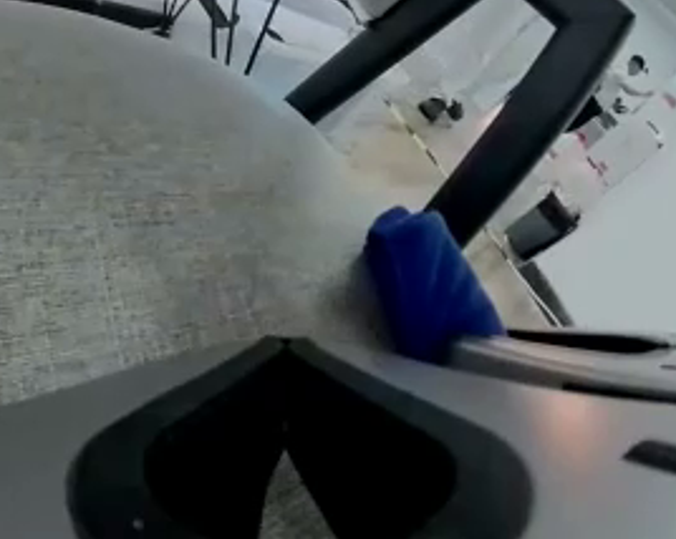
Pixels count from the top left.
How far does the point at <563, 220> lie from the point of view of this shot? Round it.
About 1.67m

How far does the point at <119, 235> lie from the point of view of this shot? Round it.
About 0.12m

How far does the point at <160, 288> lie from the point of view of this shot? Round it.
About 0.12m

How far does the point at <31, 167> lie from the point of view of this shot? Round it.
About 0.10m

How far does the point at <21, 308> lie from the point of view of this shot? Round it.
About 0.09m

